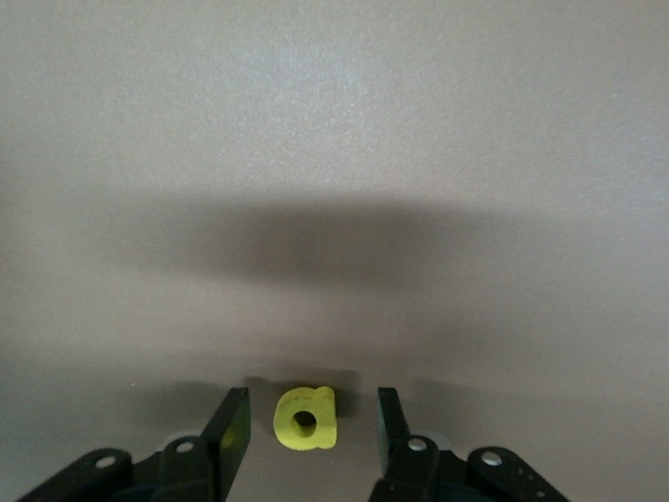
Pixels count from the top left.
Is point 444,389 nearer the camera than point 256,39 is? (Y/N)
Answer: N
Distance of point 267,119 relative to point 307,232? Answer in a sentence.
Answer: The estimated distance from point 267,119 to point 307,232 is 4.3 cm.
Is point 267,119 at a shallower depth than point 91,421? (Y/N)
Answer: Y
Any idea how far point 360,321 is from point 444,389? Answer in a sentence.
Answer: Point 444,389 lies at a distance from point 360,321 of about 4.7 cm.
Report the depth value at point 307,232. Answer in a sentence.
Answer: The distance between the camera and point 307,232 comes out to 15.4 cm.
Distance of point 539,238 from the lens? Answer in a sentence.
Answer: From the viewpoint of this photo, point 539,238 is 15.6 cm away.
